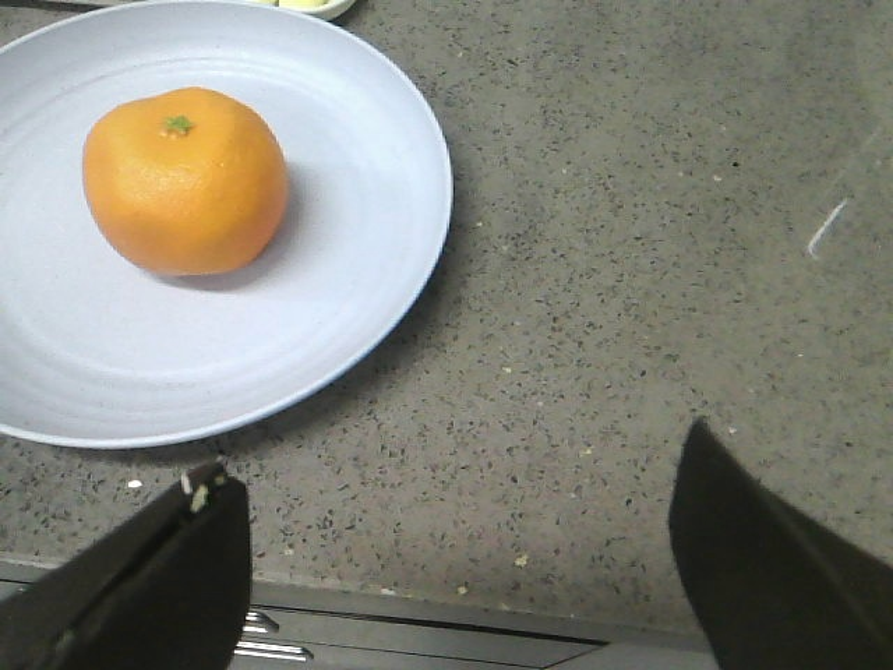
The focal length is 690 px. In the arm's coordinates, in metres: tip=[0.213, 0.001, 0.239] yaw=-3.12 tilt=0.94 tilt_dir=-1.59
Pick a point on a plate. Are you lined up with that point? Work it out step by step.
Plate: at (122, 356)
Going straight down, the gripper lands at: (444, 632)
Offset right in the picture ≈ -0.121 m
Offset up in the picture ≈ 0.097 m
Picture right, in the arm's axes = (cos(yaw), sin(yaw)) = (cos(-3.12), sin(-3.12)) = (-1.000, -0.022)
Picture up, in the arm's axes = (-sin(yaw), cos(yaw)) = (0.022, -1.000)
Move = offset right × picture right + offset up × picture up = -0.121 × (-1.000, -0.022) + 0.097 × (0.022, -1.000) = (0.123, -0.094) m
Goal = tip + move = (0.213, 0.001) + (0.123, -0.094) = (0.336, -0.093) m
Distance to move = √(0.123² + (-0.094)²) = 0.155 m
Lined up (within 0.02 m)? 0.155 ≥ 0.02, so no
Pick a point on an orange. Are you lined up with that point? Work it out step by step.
Orange: at (184, 166)
Going straight down, the gripper lands at: (444, 632)
Offset right in the picture ≈ -0.088 m
Offset up in the picture ≈ 0.138 m
Picture right, in the arm's axes = (cos(yaw), sin(yaw)) = (cos(-3.12), sin(-3.12)) = (-1.000, -0.022)
Picture up, in the arm's axes = (-sin(yaw), cos(yaw)) = (0.022, -1.000)
Move = offset right × picture right + offset up × picture up = -0.088 × (-1.000, -0.022) + 0.138 × (0.022, -1.000) = (0.091, -0.136) m
Goal = tip + move = (0.213, 0.001) + (0.091, -0.136) = (0.304, -0.135) m
Distance to move = √(0.091² + (-0.136)²) = 0.164 m
Lined up (within 0.02 m)? 0.164 ≥ 0.02, so no
